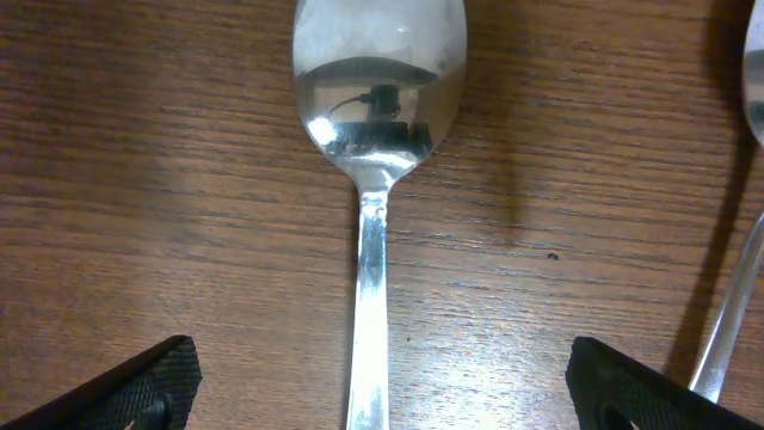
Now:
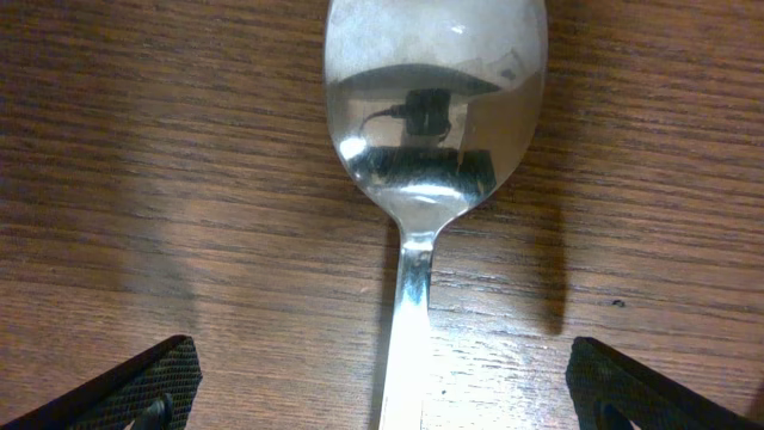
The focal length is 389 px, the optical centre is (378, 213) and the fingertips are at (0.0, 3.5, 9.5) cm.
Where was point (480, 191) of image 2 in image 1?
[422, 156]
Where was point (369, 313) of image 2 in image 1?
[341, 269]
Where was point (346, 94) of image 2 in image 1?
[312, 83]
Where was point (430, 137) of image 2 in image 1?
[384, 115]
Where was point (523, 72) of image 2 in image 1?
[452, 61]
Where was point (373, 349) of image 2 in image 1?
[346, 301]
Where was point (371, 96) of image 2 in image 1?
[332, 84]
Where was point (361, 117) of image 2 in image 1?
[325, 101]
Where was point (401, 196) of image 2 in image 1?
[361, 163]
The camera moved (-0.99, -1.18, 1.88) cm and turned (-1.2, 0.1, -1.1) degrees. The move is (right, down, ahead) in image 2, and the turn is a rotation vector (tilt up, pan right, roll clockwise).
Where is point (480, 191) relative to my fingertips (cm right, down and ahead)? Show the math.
Match in image 1: (422, 156)
Lens distortion: small
Corrected for the turn = (422, 156) rotated by (1.2, -0.1, 1.1) degrees = (423, 149)
Disparity in x = 423 - 480 = -57 px
Pixels from centre = 423 - 378 = 45 px
Depth = (focal length * move right - pixels from centre * move ahead) / disparity = (389 * (-0.99) - 45 * 1.88) / (-57) = (-385.11 - 84.6) / (-57) = -469.71 / (-57) = 8.2 cm
Right of the camera = (x - centre x) * depth / focal length = (480 - 378) * 8.2 / 389 = 2.2 cm
Down from the camera = (y - centre y) * depth / focal length = (191 - 213) * 8.2 / 389 = -0.5 cm
Offset = (right, down, depth) - fingertips = (2.2, -0.5, 8.2) - (0.0, 3.5, 9.5) = (2.2, -4.0, -1.3) cm
Would closing now pinch that exact spot? no
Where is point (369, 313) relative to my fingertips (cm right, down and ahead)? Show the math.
Match in image 1: (341, 269)
Lens distortion: small
Corrected for the turn = (341, 269) rotated by (1.2, -0.1, 1.1) degrees = (339, 260)
Disparity in y = 260 - 313 = -53 px
Pixels from centre = 260 - 213 = 47 px
Depth = (focal length * move down - pixels from centre * move ahead) / disparity = (389 * (-1.18) - 47 * 1.88) / (-53) = (-459.02 - 88.36) / (-53) = -547.38 / (-53) = 10.3 cm
Right of the camera = (x - centre x) * depth / focal length = (369 - 378) * 10.3 / 389 = -0.2 cm
Down from the camera = (y - centre y) * depth / focal length = (313 - 213) * 10.3 / 389 = 2.6 cm
Offset = (right, down, depth) - fingertips = (-0.2, 2.6, 10.3) - (0.0, 3.5, 9.5) = (-0.2, -0.9, 0.8) cm
Would closing now pinch that exact spot? maybe
